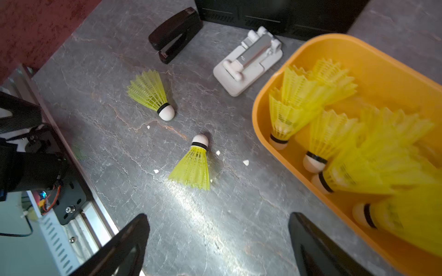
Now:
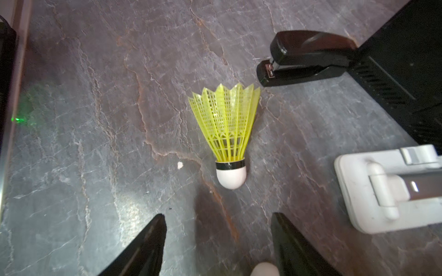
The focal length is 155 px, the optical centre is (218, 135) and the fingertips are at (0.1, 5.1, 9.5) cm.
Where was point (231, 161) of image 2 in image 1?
[160, 106]
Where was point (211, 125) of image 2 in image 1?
[140, 98]
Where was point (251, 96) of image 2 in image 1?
[146, 75]
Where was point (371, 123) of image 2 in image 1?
[228, 39]
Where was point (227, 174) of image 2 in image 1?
[163, 113]
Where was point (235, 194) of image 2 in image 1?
[177, 121]
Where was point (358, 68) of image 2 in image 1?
[206, 15]
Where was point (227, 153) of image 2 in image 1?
[157, 105]
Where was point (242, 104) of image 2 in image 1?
[145, 81]
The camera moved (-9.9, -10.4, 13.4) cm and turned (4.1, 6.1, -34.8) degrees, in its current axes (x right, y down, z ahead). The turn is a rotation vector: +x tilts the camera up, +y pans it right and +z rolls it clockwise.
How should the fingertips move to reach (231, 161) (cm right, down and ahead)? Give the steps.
Same point in image 1: (160, 106)
Lens distortion: small
Corrected for the turn = (160, 106) rotated by (-4.1, -6.1, 34.8) degrees = (167, 83)
Disparity in y = 83 - 161 = -78 px
Pixels from centre = 83 - 135 = -52 px
Depth = (focal length · move down - pixels from centre · move ahead) / disparity = (155 · (-10.4) - (-52) · 13.4) / (-78) = (-1612 - (-696.8)) / (-78) = -915.2 / (-78) = 11.7 cm
Right of the camera = (x - centre x) · depth / focal length = (231 - 218) · 11.7 / 155 = 1.0 cm
Down from the camera = (y - centre y) · depth / focal length = (161 - 135) · 11.7 / 155 = 2.0 cm
From the fingertips = (right, down, depth) - fingertips = (1.0, 2.0, 11.7) - (0.1, 5.1, 9.5) = (0.9, -3.1, 2.2) cm
Would closing now pinch that exact spot? no
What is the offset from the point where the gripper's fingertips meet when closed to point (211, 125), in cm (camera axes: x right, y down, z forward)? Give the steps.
Same point in image 1: (140, 98)
Lens distortion: small, but non-square pixels can throw off triangulation
Depth by eye ≈ 12.0 cm
Right of the camera = (x - centre x) · depth / focal length = (211 - 218) · 12.0 / 155 = -0.5 cm
Down from the camera = (y - centre y) · depth / focal length = (125 - 135) · 12.0 / 155 = -0.8 cm
From the fingertips = (right, down, depth) - fingertips = (-0.5, -0.8, 12.0) - (0.1, 5.1, 9.5) = (-0.6, -5.9, 2.5) cm
Would closing now pinch that exact spot? no
